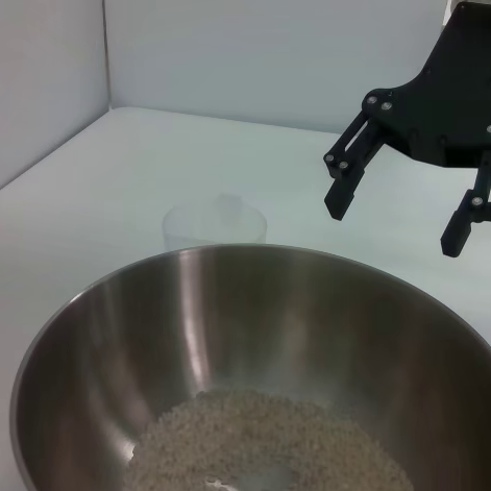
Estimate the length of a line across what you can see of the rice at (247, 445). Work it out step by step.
True size ≈ 13.4 cm
Endpoints: (137, 445), (378, 445)
Size in the image = 378 - 137 = 241 px
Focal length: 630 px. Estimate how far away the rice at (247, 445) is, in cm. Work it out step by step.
Distance from the camera = focal length · true size / size in the image = 630 · 13.4 / 241 = 35.0 cm
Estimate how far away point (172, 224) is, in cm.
57.6
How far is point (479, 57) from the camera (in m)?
0.354
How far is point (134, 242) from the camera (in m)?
0.553
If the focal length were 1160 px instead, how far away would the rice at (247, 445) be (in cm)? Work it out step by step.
Distance from the camera = focal length · true size / size in the image = 1160 · 13.4 / 241 = 64.5 cm
